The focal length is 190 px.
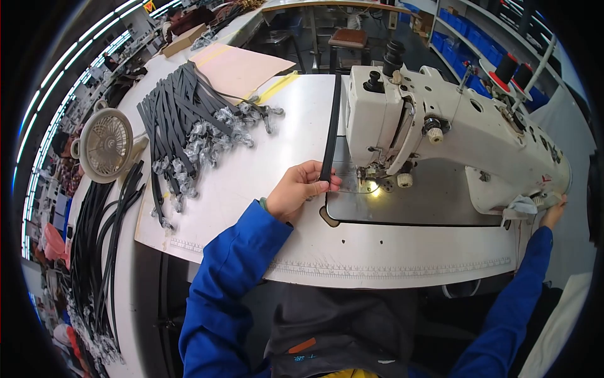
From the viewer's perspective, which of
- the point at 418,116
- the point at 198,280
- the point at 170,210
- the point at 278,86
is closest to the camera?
the point at 418,116

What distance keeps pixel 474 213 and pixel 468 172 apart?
99 mm

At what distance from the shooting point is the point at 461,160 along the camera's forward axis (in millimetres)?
175

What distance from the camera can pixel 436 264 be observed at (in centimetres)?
28.6

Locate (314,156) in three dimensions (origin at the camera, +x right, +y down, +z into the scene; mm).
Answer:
(10, -84, 385)

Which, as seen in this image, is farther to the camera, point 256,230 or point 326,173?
point 326,173

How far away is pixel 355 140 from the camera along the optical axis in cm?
19.7

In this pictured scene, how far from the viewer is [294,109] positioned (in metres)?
0.428

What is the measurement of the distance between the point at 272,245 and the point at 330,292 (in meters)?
0.187

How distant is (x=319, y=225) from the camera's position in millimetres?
335

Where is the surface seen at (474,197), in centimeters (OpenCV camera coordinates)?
(36.0, 0.1, 30.3)

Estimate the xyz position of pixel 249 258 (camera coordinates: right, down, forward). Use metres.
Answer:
(-0.091, 0.093, 0.274)

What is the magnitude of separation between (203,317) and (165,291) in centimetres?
45.3

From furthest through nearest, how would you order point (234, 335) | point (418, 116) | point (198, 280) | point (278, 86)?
1. point (278, 86)
2. point (198, 280)
3. point (234, 335)
4. point (418, 116)

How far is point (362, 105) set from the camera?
0.155 metres

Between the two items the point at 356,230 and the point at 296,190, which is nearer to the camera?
the point at 296,190

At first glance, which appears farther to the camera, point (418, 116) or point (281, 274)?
point (281, 274)

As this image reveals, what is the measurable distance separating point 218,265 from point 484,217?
54.1 centimetres

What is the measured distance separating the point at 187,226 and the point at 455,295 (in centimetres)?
106.5

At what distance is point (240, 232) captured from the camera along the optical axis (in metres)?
0.283

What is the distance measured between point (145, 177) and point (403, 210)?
2.205ft

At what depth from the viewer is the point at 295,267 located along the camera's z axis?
1.028 ft

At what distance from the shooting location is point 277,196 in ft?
0.939
